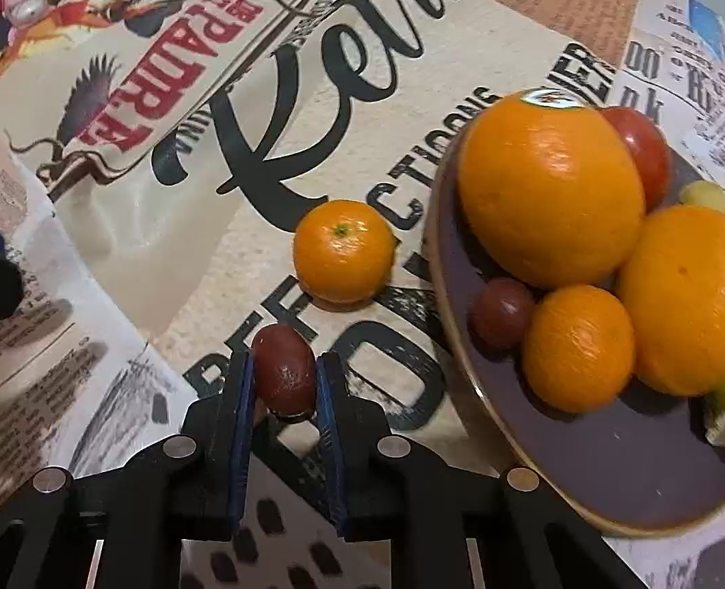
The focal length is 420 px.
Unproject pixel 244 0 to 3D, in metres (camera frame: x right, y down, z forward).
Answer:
(-0.070, -0.197, 0.226)

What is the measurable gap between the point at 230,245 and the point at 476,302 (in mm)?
93

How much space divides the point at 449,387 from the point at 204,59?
21.3 centimetres

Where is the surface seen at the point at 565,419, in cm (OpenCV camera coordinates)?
(6.7, 4.0, 12.2)

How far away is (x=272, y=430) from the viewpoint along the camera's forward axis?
0.122 m

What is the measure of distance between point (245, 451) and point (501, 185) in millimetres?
95

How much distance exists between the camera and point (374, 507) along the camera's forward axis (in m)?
0.072

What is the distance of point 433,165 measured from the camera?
0.175 m

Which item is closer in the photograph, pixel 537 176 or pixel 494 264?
pixel 537 176

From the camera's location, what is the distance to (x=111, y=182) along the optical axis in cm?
15.9

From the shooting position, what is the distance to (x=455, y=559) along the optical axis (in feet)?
0.184

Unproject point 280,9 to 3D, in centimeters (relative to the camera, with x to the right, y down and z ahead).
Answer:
(-4.8, -19.3, 23.8)

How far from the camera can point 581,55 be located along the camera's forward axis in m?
0.240

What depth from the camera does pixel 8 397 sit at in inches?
4.38

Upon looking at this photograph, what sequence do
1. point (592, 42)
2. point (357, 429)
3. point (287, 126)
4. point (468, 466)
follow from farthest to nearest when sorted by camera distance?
point (592, 42) → point (287, 126) → point (468, 466) → point (357, 429)

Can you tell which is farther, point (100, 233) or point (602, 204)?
point (100, 233)

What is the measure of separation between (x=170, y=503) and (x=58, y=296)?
116mm

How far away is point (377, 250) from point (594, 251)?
0.067 metres

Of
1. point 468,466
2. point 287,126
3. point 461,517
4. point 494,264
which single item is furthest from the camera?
point 287,126

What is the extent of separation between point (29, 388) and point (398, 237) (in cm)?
15.1

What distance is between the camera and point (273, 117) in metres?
0.187

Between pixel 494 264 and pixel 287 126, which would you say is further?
pixel 287 126

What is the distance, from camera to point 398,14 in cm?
22.6
